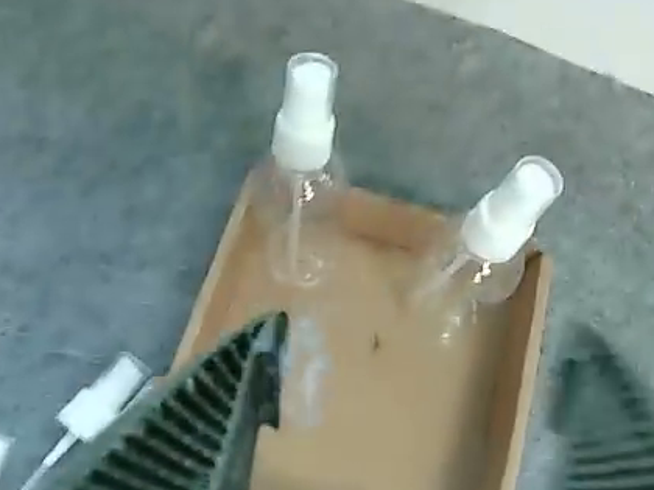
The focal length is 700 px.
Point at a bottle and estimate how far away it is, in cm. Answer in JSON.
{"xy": [301, 185], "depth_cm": 28.9}
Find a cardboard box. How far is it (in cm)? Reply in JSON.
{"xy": [405, 473], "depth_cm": 32.7}
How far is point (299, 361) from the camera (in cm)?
34.6
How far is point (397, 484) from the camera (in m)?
0.325
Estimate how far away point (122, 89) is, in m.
0.407
